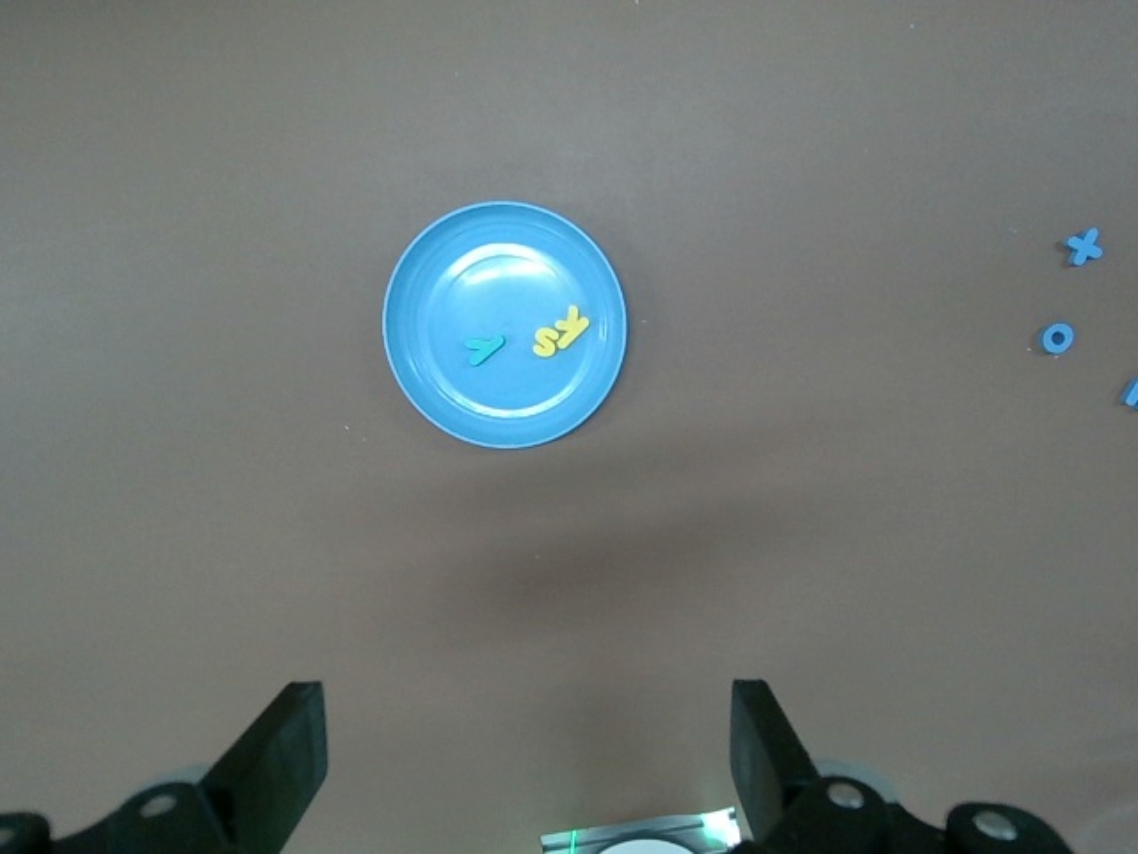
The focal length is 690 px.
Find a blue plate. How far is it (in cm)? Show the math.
Position in the image: (504, 306)
Endpoints: (504, 201), (504, 447)
Size in pixels = 447 - 201 = 246 px
Real size ≈ 19.7 cm
Depth = focal length × real size / size in pixels = 690 × 19.7 / 246 = 55.3 cm
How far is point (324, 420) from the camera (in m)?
0.595
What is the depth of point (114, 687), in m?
0.647
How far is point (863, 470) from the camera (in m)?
0.597
